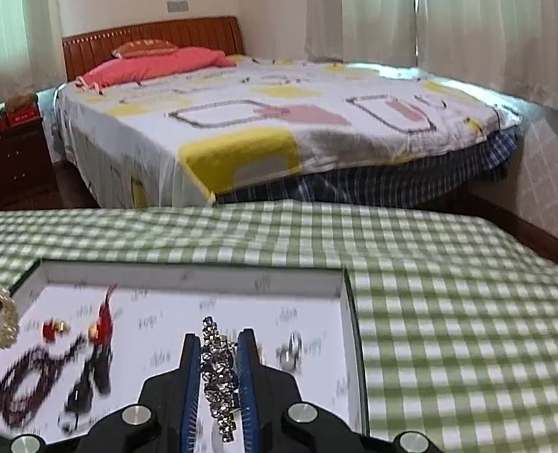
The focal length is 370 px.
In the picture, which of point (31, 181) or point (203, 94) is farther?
point (31, 181)

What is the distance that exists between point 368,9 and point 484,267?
1670mm

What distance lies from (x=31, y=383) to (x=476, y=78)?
5.557ft

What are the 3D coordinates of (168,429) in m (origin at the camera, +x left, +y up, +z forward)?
(0.023, -0.044, 0.067)

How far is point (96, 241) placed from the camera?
433 millimetres

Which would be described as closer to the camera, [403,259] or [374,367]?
[374,367]

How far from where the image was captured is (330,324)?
0.31 m

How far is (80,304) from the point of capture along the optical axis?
1.057ft

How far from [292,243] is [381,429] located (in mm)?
280

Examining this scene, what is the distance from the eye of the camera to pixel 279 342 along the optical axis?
291 mm

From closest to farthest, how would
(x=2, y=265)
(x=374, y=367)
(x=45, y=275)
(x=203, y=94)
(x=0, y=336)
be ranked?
(x=0, y=336) → (x=374, y=367) → (x=45, y=275) → (x=2, y=265) → (x=203, y=94)

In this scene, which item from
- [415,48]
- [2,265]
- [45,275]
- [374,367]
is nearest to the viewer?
[374,367]

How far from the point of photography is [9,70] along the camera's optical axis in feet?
5.50

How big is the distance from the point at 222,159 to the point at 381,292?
0.34 metres

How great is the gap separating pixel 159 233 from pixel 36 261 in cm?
17.0

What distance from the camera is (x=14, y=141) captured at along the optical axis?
5.395 ft

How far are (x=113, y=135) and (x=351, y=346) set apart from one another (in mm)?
779

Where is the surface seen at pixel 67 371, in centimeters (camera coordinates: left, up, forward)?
(17.4, -12.1, 24.7)

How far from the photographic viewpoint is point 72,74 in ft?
6.46

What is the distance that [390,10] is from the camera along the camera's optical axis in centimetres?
148.5

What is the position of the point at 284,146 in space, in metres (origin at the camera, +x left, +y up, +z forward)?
(-0.012, 0.138, 0.622)

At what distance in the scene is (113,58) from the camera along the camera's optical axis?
209.0 cm
